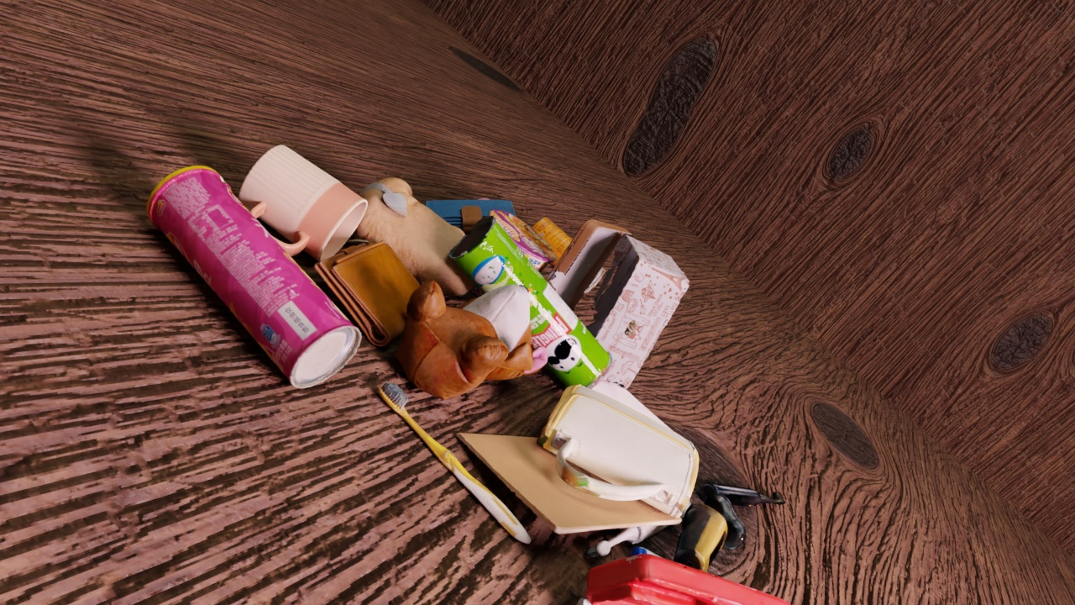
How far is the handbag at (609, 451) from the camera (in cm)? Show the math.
Opposite edges: (546, 422), (694, 485)
Physical span across the view ≈ 16.2 cm
Apparent span = √((694 - 546)² + (485 - 422)²) = 161 px
Focal length ≈ 770 px
Distance from the camera = focal length · physical span / apparent span = 770 · 16.2 / 161 = 77.5 cm
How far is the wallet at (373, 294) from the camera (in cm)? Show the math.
Opposite edges: (341, 250), (402, 332)
Physical span across the view ≈ 10.8 cm
Apparent span = √((402 - 341)² + (332 - 250)²) = 102 px
Distance from the camera = focal length · physical span / apparent span = 770 · 10.8 / 102 = 81.5 cm
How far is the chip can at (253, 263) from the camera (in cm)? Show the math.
Opposite edges: (165, 176), (337, 372)
Physical span across the view ≈ 22.1 cm
Apparent span = √((337 - 165)² + (372 - 176)²) = 261 px
Distance from the camera = focal length · physical span / apparent span = 770 · 22.1 / 261 = 65.2 cm
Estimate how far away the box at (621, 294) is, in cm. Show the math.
Opposite edges: (673, 259), (601, 379)
Physical span across the view ≈ 18.8 cm
Apparent span = √((673 - 601)² + (379 - 259)²) = 140 px
Distance from the camera = focal length · physical span / apparent span = 770 · 18.8 / 140 = 103.4 cm
